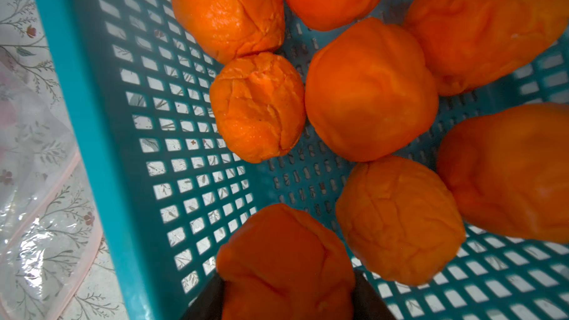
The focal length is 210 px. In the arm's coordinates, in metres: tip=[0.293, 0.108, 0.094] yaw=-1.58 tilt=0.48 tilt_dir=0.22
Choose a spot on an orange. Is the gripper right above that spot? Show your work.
Orange: pixel (286, 306)
Spot straight below the gripper: (292, 285)
Gap right in the image ≈ 0.001 m
Gap up in the image ≈ 0.007 m (measured parallel to the ground, though from here the point appears below the landing spot)
Image right, in the arm's axes = (cos(yaw), sin(yaw)) = (cos(-1.58), sin(-1.58)) = (-0.009, -1.000)
Image up, in the arm's axes = (-sin(yaw), cos(yaw)) = (1.000, -0.009)
Move = gap right * image right + gap up * image up = 0.001 * (-0.009, -1.000) + 0.007 * (1.000, -0.009) = (0.007, -0.001) m
Target = tip + move = (0.293, 0.108) + (0.007, -0.001) = (0.300, 0.107) m
Length of the move = sqrt(0.007^2 + (-0.001)^2) = 0.007 m
Lined up (within 0.02 m)? 0.007 < 0.02, so yes
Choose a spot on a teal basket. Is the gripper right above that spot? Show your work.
Teal basket: pixel (91, 117)
Spot straight below the gripper: (292, 285)
Gap right in the image ≈ -0.079 m
Gap up in the image ≈ 0.067 m
Image right, in the arm's axes = (cos(yaw), sin(yaw)) = (cos(-1.58), sin(-1.58)) = (-0.009, -1.000)
Image up, in the arm's axes = (-sin(yaw), cos(yaw)) = (1.000, -0.009)
Move = gap right * image right + gap up * image up = -0.079 * (-0.009, -1.000) + 0.067 * (1.000, -0.009) = (0.068, 0.078) m
Target = tip + move = (0.293, 0.108) + (0.068, 0.078) = (0.361, 0.186) m
Length of the move = sqrt(0.068^2 + 0.078^2) = 0.103 m
Lined up (within 0.02 m)? 0.103 >= 0.02, so no
